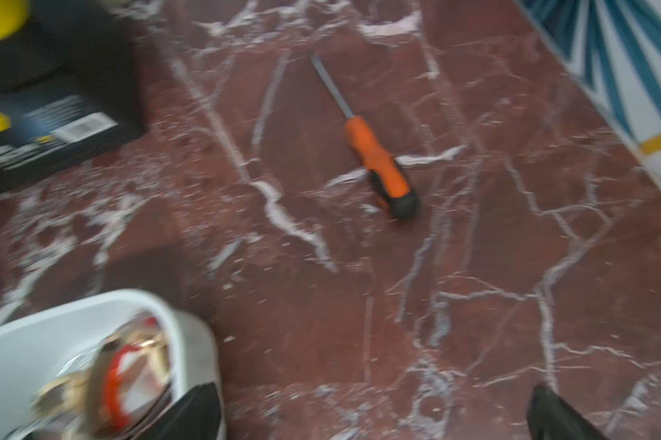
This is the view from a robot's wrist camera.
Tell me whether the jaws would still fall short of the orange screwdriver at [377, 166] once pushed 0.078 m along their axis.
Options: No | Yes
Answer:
Yes
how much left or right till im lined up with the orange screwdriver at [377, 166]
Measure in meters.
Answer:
Right by 0.006 m.
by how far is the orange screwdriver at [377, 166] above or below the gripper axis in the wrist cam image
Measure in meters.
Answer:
Up by 0.006 m.
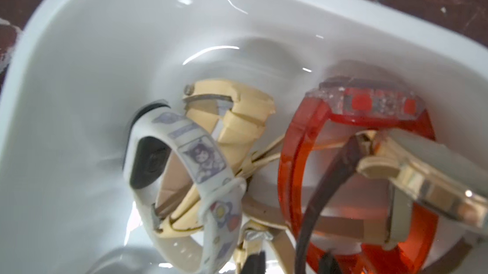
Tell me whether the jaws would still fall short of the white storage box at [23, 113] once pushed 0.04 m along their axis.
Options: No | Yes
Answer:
No
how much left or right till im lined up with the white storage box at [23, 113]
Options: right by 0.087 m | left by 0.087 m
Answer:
left by 0.087 m
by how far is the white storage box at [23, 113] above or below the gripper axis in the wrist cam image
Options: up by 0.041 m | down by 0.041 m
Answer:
up by 0.041 m
